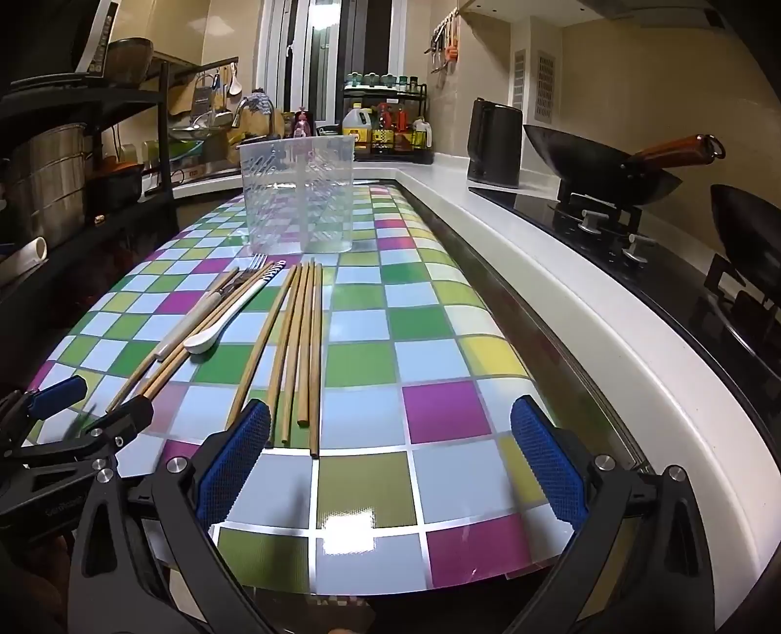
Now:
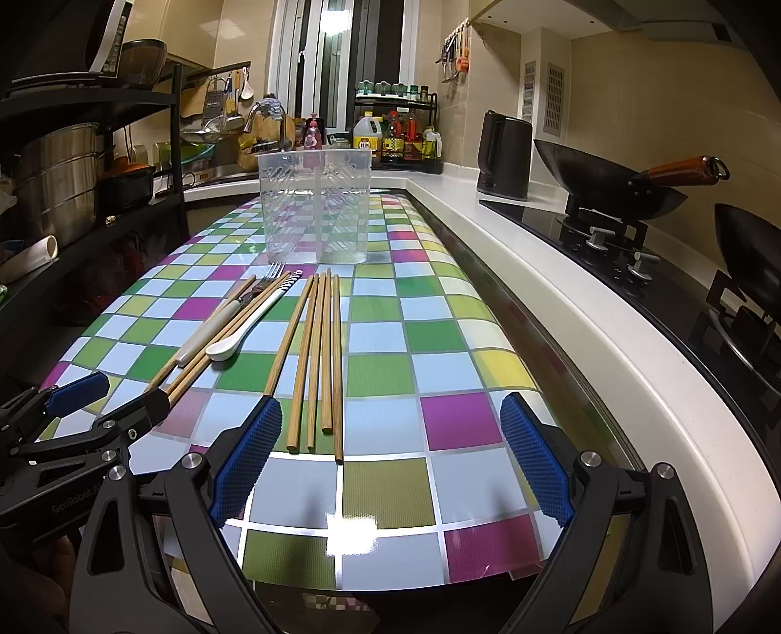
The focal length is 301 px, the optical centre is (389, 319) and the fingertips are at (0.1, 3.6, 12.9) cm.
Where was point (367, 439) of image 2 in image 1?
[345, 432]
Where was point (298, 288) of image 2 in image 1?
[281, 278]
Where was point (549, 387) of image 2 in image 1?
[542, 375]
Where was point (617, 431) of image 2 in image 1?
[616, 421]
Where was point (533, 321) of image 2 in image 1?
[526, 308]
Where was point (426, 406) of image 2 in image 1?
[409, 396]
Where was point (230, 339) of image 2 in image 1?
[209, 331]
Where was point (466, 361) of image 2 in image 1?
[452, 348]
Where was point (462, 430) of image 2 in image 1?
[447, 421]
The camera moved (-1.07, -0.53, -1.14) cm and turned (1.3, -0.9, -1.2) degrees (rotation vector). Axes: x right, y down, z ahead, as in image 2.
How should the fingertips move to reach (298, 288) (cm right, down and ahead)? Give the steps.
Same point in image 1: (281, 278)
Lens distortion: too large to triangulate
Depth by eye ≈ 33.0 cm
Right of the camera ≈ -10.3 cm
Down from the camera ≈ -3.5 cm
Offset = (right, down, depth) − fingertips = (-10.3, -3.5, 33.0) − (0.1, 3.6, 12.9) = (-10.4, -7.1, 20.1) cm
Would closing now pinch that exact spot? no
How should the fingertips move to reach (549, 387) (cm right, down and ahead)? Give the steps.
Same point in image 1: (542, 375)
Lens distortion: too large to triangulate
Depth by eye ≈ 24.0 cm
Right of the camera ≈ 14.6 cm
Down from the camera ≈ 6.2 cm
Offset = (right, down, depth) − fingertips = (14.6, 6.2, 24.0) − (0.1, 3.6, 12.9) = (14.5, 2.6, 11.1) cm
Would closing now pinch that exact spot? no
